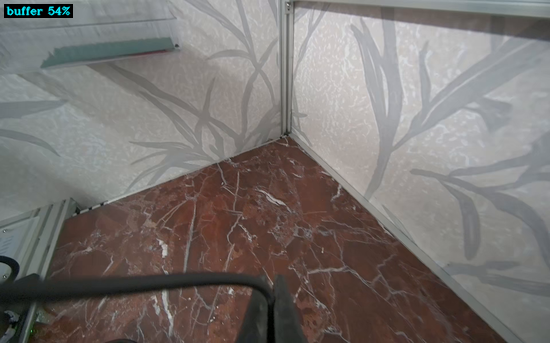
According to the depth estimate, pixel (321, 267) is 395 millimetres from the camera.
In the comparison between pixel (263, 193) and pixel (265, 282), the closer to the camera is pixel (265, 282).
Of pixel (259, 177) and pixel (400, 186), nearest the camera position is pixel (400, 186).
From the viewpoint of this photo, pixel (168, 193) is 565 millimetres away.
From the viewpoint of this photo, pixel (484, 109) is 270 millimetres away.
